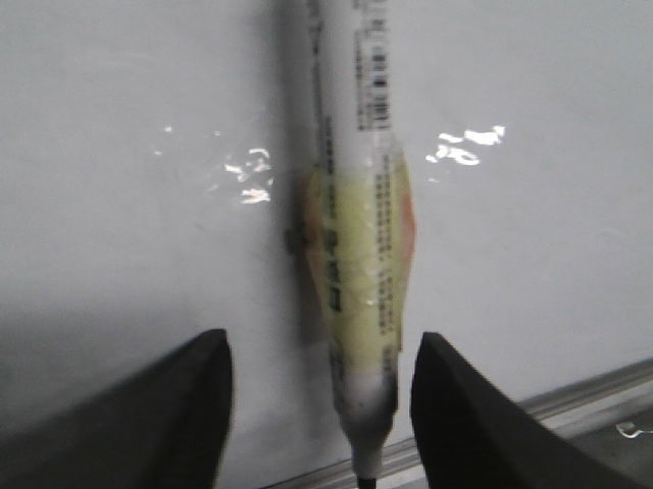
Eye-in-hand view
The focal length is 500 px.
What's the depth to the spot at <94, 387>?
12.4 centimetres
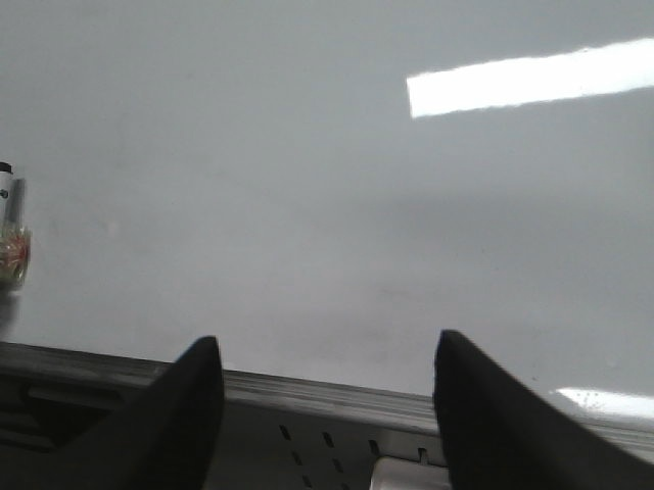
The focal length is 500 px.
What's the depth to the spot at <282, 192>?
33.3 centimetres
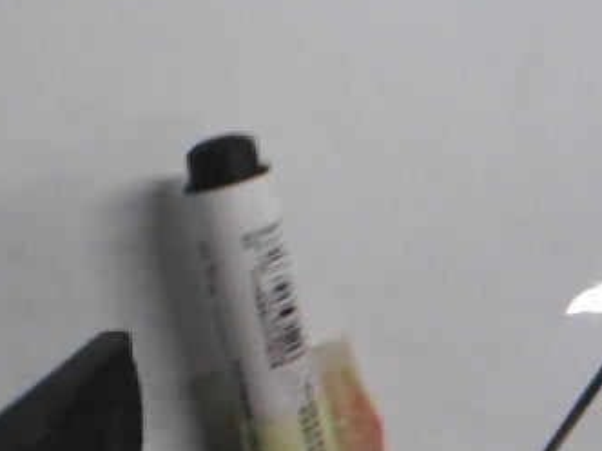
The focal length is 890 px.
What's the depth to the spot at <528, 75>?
20.9 centimetres
